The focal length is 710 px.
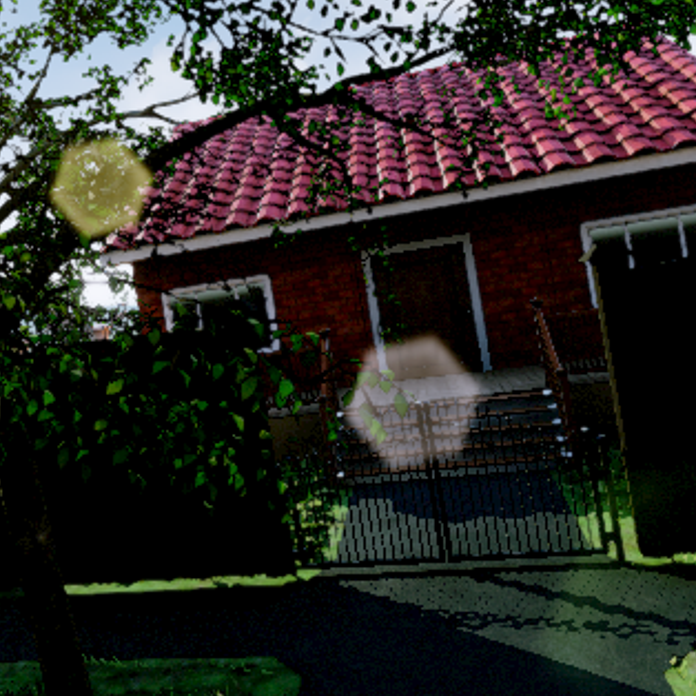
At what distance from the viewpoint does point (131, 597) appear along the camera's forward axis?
6889mm

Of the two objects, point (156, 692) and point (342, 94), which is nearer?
point (342, 94)

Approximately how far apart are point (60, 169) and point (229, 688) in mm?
4296

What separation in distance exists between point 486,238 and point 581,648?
7.48 m

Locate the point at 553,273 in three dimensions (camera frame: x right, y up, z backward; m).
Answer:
(3.11, 1.26, -11.76)

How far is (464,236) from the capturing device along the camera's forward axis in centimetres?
1177

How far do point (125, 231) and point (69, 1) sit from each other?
57.7 feet

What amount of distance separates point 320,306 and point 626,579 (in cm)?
691

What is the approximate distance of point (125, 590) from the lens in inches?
279

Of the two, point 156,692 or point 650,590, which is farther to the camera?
point 650,590

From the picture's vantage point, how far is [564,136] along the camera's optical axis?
38.7ft

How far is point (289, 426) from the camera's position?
10.4 metres

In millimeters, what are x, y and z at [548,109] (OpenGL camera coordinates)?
(2084, 2601, -7804)

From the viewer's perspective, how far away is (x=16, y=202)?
10.4 ft

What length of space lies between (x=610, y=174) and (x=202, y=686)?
352 inches

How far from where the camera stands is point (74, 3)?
75.5 feet

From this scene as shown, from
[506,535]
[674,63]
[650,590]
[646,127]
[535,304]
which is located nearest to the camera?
[650,590]

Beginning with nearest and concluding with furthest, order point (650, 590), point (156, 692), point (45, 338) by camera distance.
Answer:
point (45, 338), point (156, 692), point (650, 590)

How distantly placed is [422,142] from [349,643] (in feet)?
30.4

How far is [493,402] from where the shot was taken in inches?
389

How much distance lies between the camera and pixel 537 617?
5.85m

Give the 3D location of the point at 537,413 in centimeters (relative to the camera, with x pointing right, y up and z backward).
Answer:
(231, -75, -966)
